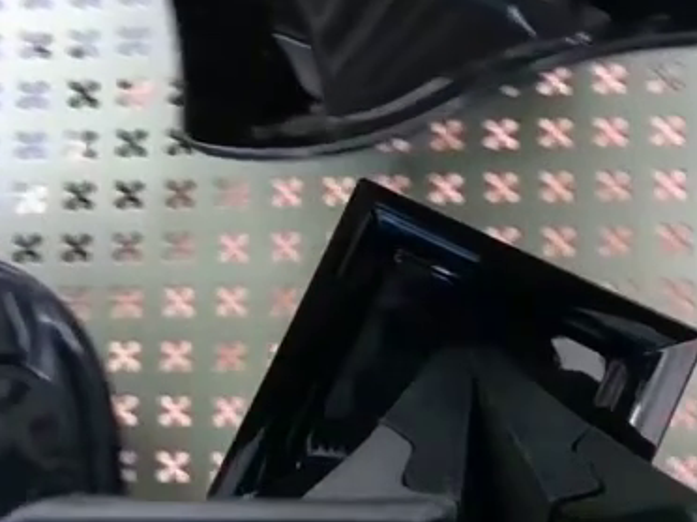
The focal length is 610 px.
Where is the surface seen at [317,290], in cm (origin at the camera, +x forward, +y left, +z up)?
(11.8, 0.6, -0.6)

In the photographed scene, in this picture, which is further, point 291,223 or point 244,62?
point 291,223

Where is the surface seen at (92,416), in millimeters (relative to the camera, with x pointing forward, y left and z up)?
(124, 50, -31)

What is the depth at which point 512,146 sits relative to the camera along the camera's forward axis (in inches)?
4.73

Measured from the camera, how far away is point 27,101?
143mm

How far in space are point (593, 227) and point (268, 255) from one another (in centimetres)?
6.6

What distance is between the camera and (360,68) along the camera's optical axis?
0.115 m

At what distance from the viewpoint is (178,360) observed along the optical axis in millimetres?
131

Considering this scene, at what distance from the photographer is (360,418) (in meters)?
0.119

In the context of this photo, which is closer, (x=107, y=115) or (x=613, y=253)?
(x=613, y=253)

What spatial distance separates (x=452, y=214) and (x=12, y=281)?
0.084 meters

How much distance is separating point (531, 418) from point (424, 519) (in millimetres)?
46

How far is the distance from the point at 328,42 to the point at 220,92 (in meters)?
0.029

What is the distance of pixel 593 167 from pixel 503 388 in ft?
0.180

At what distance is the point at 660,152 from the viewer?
0.372 ft

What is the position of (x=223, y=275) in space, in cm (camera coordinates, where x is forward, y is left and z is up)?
(13.1, 2.6, -0.3)

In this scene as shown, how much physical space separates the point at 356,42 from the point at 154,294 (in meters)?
0.067

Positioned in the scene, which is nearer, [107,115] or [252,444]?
[252,444]

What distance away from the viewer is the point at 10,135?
0.142 meters

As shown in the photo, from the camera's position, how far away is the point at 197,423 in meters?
0.129

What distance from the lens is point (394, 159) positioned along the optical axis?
126 mm
